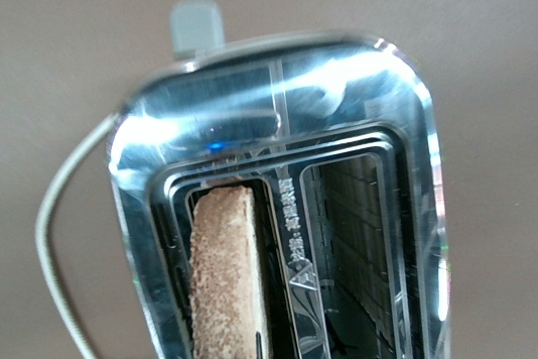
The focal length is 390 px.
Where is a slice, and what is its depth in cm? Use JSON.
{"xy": [227, 274], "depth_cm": 13.5}
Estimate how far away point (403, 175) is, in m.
0.180
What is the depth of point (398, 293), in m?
0.197
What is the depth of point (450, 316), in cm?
41.9
